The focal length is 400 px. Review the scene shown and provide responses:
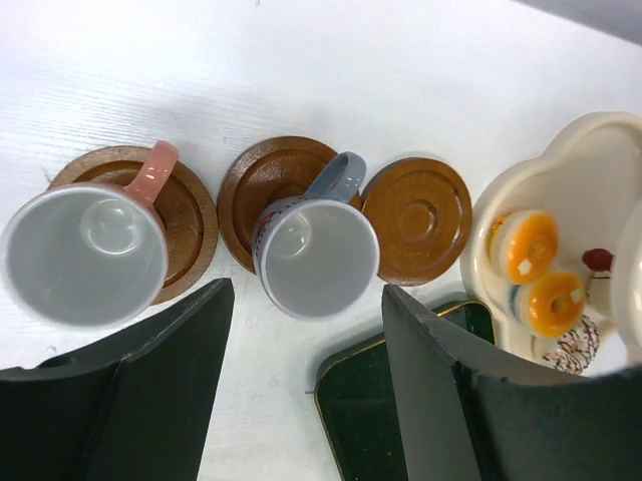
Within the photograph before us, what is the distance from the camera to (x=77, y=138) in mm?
245

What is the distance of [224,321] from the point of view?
139 millimetres

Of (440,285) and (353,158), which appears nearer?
(353,158)

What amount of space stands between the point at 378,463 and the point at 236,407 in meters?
0.165

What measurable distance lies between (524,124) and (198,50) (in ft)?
0.922

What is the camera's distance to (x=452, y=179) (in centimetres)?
32.9

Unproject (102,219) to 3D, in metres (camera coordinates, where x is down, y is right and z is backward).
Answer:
(-0.017, -0.143, -0.259)

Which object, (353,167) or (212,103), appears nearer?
(353,167)

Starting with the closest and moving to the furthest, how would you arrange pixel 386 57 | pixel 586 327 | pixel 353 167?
pixel 353 167 < pixel 386 57 < pixel 586 327

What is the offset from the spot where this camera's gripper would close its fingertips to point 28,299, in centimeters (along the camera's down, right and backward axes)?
(0.7, -12.5, -2.5)

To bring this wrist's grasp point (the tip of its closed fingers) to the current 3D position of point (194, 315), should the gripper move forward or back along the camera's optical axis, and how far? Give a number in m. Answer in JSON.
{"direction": "back", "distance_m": 0.043}

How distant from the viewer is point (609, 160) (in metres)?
0.386

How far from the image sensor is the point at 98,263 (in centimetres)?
24.2

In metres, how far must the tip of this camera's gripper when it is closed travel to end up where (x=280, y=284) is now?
0.092

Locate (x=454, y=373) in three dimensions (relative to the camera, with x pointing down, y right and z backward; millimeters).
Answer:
(23, 24, -69)

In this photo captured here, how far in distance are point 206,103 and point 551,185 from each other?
1.036 ft

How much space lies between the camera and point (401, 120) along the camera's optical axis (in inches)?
12.31

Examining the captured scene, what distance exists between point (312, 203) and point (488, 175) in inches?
8.59

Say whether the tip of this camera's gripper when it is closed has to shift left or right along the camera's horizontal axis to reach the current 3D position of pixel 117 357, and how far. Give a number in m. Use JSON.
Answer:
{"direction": "left", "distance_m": 0.034}

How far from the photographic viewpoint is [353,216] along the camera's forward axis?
21.9 centimetres

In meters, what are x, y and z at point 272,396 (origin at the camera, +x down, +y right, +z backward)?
(0.129, -0.040, -0.336)

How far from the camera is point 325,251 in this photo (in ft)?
0.887

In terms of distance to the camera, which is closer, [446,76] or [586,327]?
[446,76]

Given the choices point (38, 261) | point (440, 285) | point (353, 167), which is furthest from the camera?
point (440, 285)

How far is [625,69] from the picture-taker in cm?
37.3

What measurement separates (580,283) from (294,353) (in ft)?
0.918

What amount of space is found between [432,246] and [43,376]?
31.7cm
